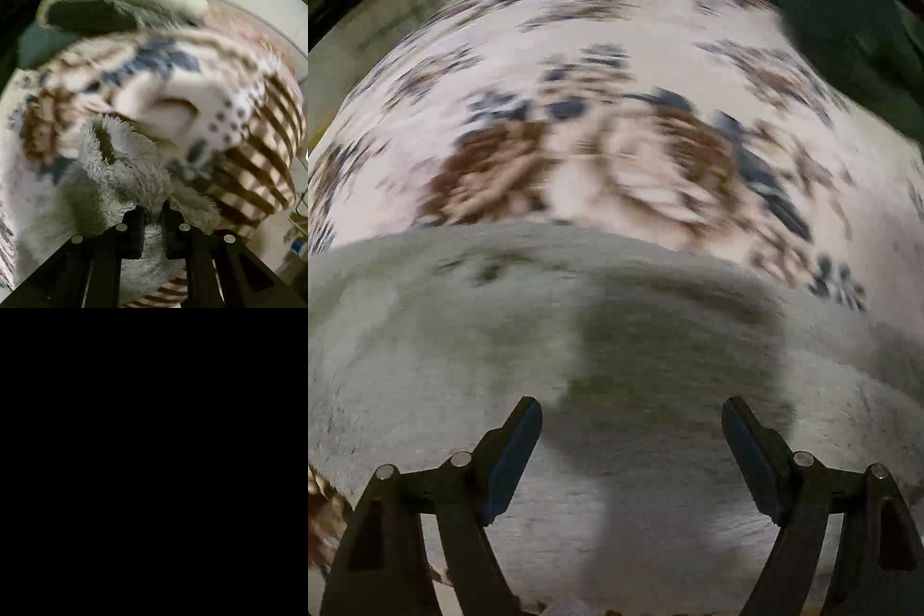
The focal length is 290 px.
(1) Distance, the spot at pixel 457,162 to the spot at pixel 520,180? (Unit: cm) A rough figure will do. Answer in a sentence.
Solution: A string stretched from the spot at pixel 457,162 to the spot at pixel 520,180 would measure 9 centimeters.
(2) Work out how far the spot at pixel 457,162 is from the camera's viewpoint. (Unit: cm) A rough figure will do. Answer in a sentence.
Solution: The image puts the spot at pixel 457,162 at a depth of 25 centimeters.
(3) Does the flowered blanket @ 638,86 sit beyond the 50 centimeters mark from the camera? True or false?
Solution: false
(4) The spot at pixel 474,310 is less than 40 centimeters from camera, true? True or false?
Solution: true
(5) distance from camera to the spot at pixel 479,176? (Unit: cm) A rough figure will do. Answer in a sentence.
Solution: The depth of the spot at pixel 479,176 is 24 centimeters.
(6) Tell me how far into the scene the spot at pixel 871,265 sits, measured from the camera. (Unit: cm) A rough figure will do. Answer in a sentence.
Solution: From the lens, the spot at pixel 871,265 is about 20 centimeters away.
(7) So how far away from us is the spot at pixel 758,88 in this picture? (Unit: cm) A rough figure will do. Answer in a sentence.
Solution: The depth of the spot at pixel 758,88 is 27 centimeters.
